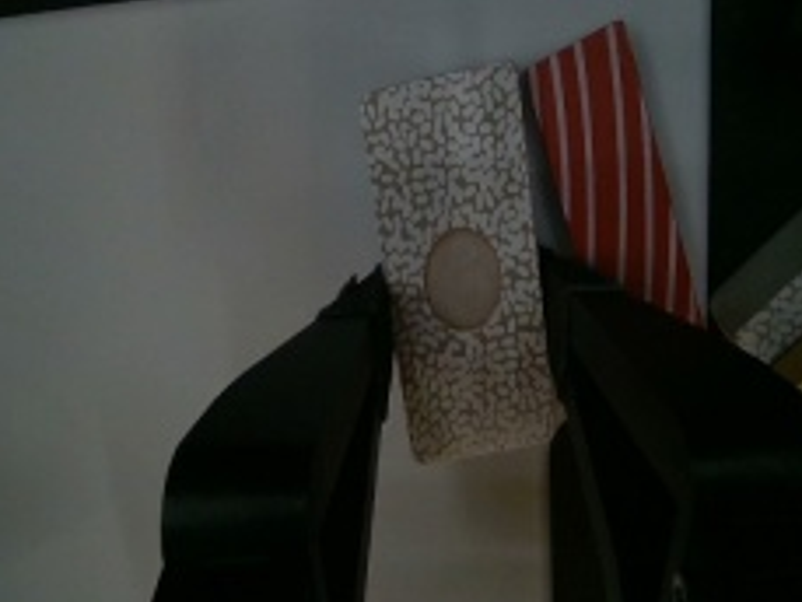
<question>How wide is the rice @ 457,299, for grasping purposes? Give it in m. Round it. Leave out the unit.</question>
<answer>0.03</answer>
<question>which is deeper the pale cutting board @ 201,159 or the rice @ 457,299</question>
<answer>pale cutting board</answer>
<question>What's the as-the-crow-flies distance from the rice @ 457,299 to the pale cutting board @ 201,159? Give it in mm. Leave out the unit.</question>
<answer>87</answer>
